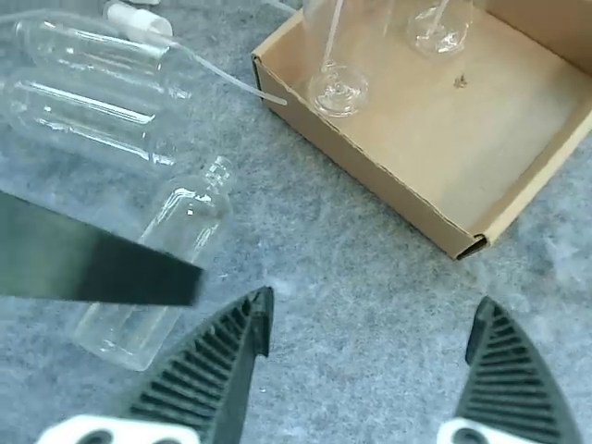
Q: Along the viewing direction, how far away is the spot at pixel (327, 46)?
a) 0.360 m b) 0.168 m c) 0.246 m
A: c) 0.246 m
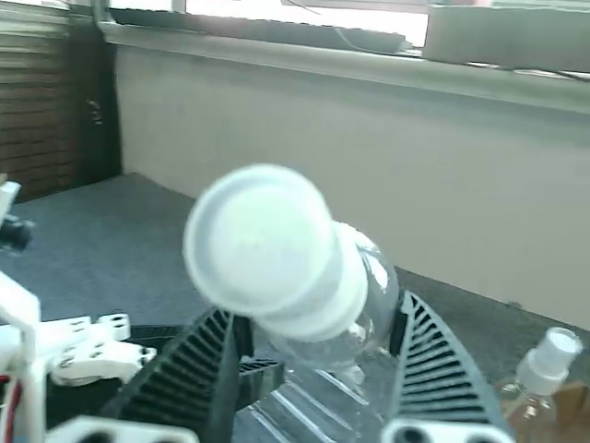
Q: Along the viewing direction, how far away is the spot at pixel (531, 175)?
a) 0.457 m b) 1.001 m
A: a) 0.457 m
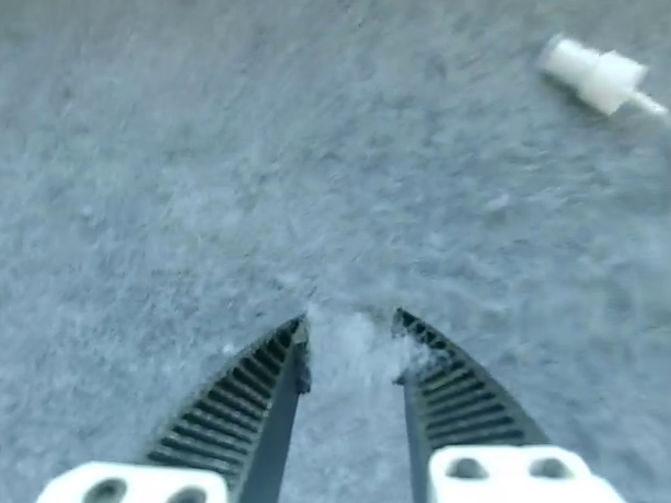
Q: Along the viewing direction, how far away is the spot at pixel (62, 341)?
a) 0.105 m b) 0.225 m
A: b) 0.225 m
